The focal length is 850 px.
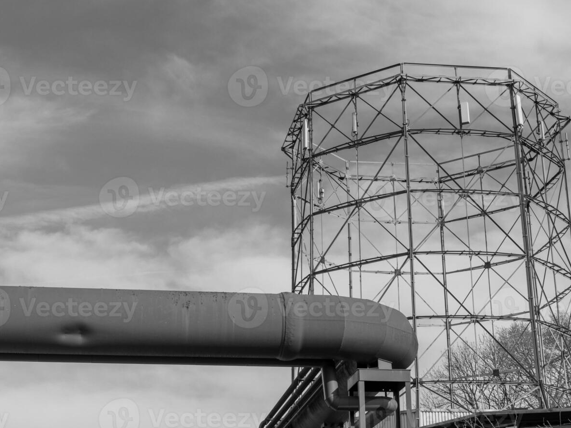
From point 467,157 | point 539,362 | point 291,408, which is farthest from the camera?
point 467,157

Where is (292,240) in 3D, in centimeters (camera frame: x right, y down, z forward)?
(29, 107, 3416)

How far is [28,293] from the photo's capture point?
516 inches

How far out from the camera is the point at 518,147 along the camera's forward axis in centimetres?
2935

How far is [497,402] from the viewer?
4201 cm

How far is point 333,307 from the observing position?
1355 centimetres

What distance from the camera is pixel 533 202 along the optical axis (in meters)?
29.9

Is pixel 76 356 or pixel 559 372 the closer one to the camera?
pixel 76 356

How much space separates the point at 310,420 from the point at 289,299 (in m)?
4.55

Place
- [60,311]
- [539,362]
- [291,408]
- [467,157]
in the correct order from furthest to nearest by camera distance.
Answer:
[467,157], [539,362], [291,408], [60,311]

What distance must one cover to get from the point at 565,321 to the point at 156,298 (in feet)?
124

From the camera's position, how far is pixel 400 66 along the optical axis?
1152 inches

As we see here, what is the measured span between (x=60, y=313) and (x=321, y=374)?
15.6ft

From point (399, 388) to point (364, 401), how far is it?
2.87 ft

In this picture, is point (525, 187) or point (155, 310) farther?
point (525, 187)

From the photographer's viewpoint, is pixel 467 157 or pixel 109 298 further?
pixel 467 157

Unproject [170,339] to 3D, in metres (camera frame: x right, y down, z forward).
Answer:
(-1.83, 1.99, 13.45)

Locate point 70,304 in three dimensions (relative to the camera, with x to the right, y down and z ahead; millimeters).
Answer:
(-3347, 1406, 13150)

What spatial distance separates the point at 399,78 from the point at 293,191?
24.6 feet

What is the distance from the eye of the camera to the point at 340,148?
3030 centimetres

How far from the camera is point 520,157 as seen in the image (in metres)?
29.6

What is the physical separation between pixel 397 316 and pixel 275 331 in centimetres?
213

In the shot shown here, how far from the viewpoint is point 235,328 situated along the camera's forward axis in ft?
44.2
